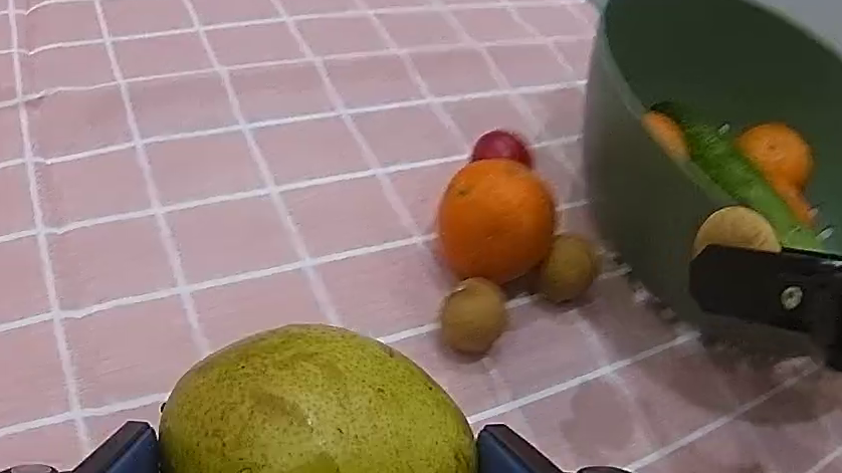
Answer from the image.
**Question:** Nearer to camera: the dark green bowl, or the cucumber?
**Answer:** The cucumber.

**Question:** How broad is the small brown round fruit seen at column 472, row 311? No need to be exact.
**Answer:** 23 mm.

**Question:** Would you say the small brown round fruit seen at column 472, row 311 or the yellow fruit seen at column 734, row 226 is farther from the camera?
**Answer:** The small brown round fruit.

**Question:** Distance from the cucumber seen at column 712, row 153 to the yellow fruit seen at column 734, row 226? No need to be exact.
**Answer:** 122 mm.

